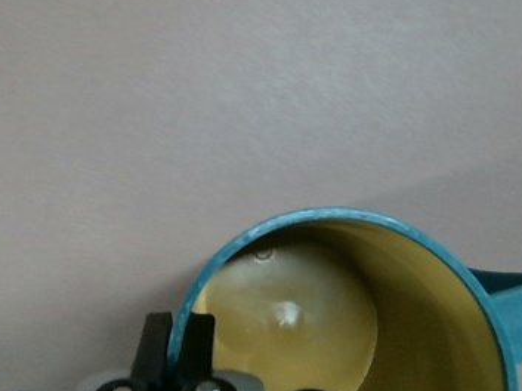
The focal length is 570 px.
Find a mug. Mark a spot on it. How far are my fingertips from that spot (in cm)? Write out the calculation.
Where the fingertips would meet: at (178, 345), depth ≈ 16.4 cm
Mug: at (339, 301), depth ≈ 22.3 cm
Forward = object depth - fingertip depth = 22.3 - 16.4 = 5.9 cm
Right of the fingertips ≈ 5.9 cm
Down from the fingertips ≈ 0.4 cm
Total distance = sqrt(forward^2 + right^2 + down^2) = sqrt(5.9^2 + 5.9^2 + 0.4^2) = 8.4 cm
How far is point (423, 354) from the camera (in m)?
0.182
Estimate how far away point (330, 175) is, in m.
0.255
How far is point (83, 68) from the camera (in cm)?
26.1
